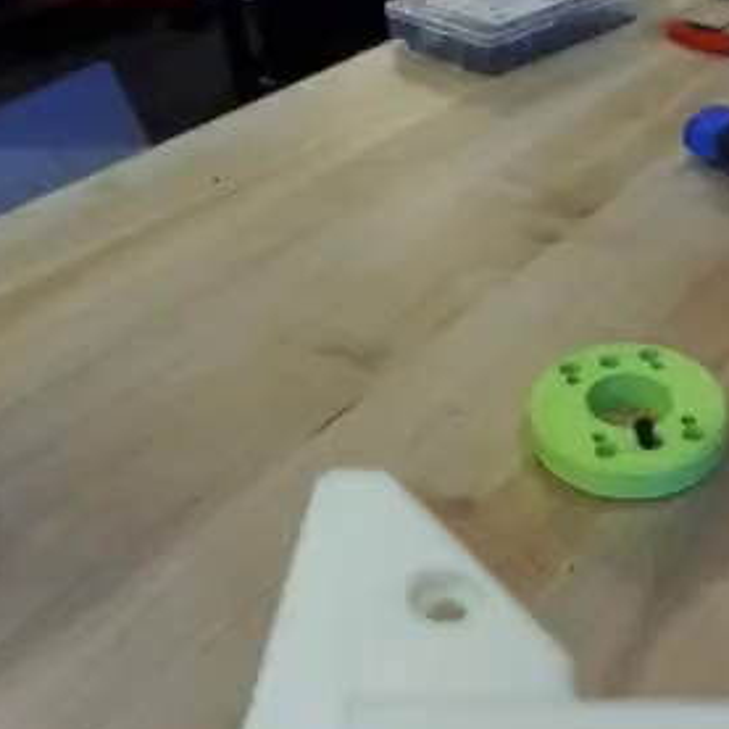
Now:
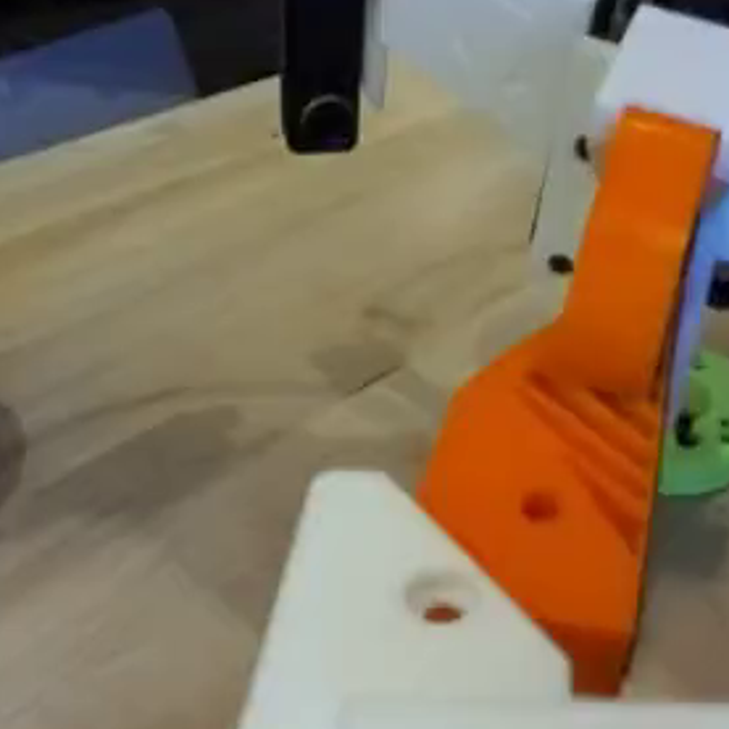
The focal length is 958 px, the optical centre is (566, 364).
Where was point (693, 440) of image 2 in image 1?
[656, 441]
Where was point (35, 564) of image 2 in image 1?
[7, 646]
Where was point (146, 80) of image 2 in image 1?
[97, 135]
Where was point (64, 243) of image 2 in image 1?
[13, 315]
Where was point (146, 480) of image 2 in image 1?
[112, 547]
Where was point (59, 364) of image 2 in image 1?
[16, 439]
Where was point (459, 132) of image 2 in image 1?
[402, 157]
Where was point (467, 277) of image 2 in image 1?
[420, 303]
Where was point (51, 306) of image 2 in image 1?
[4, 381]
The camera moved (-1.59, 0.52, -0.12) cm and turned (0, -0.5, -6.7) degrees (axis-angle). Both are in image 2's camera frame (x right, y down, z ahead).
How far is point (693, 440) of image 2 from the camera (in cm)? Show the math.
In image 1: (656, 441)
Lens distortion: small
Without the rotation = (656, 441) rotated by (0, 0.5, 6.7) degrees = (655, 452)
Shift in x = 655 − 693 = -38 px
Pixels from centre = 655 − 566 = 89 px
Depth = (focal length × move right − pixels from centre × move ahead) ÷ shift = (958 × (-1.59) − 89 × (-0.12)) ÷ (-38) = (-1523.22 − (-10.68)) ÷ (-38) = -1512.54 ÷ (-38) = 39.8 cm
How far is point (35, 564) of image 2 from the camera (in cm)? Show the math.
In image 1: (7, 646)
Lens distortion: small
Without the rotation = (7, 646) rotated by (0, 0.5, 6.7) degrees = (-11, 578)
Shift in x = -11 − 35 = -46 px
Pixels from centre = -11 − 566 = -577 px
Depth = (focal length × move right − pixels from centre × move ahead) ÷ shift = (958 × (-1.59) − (-577) × (-0.12)) ÷ (-46) = (-1523.22 − 69.24) ÷ (-46) = -1592.46 ÷ (-46) = 34.6 cm
